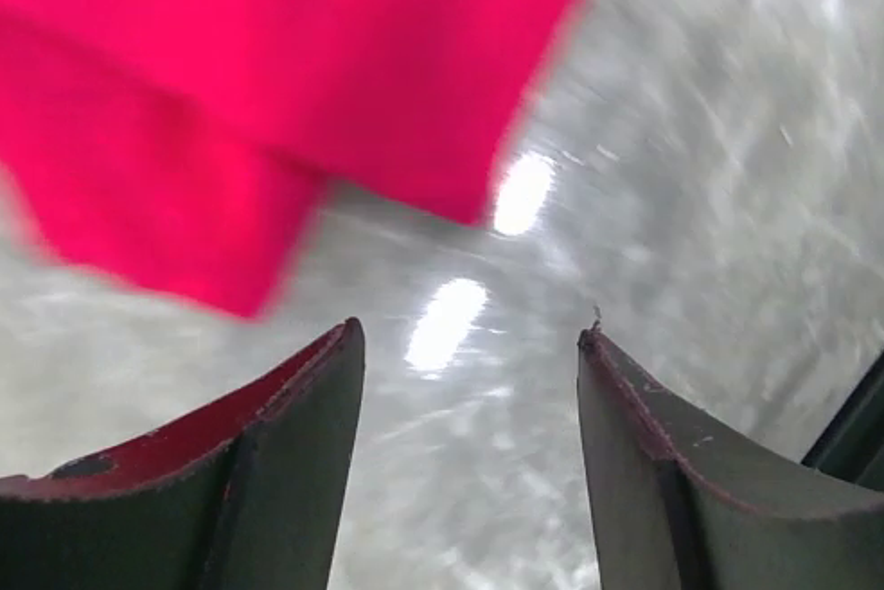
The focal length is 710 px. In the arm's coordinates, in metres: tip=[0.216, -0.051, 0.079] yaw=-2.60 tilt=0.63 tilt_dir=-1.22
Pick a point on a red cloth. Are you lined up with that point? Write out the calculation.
Red cloth: at (189, 24)
Where the gripper would land if lowered straight down: (448, 257)
Offset right in the picture ~ -0.067 m
Offset up in the picture ~ 0.069 m
Picture right, in the arm's axes = (cos(yaw), sin(yaw)) = (cos(-2.60), sin(-2.60)) = (-0.857, -0.516)
Picture up, in the arm's axes = (-sin(yaw), cos(yaw)) = (0.516, -0.857)
Move = offset right * picture right + offset up * picture up = -0.067 * (-0.857, -0.516) + 0.069 * (0.516, -0.857) = (0.093, -0.025) m
New position = tip + move = (0.216, -0.051) + (0.093, -0.025) = (0.309, -0.076) m
Distance to move = sqrt(0.093**2 + (-0.025)**2) = 0.096 m
Lined up (within 0.02 m)? 0.096 >= 0.02, so no
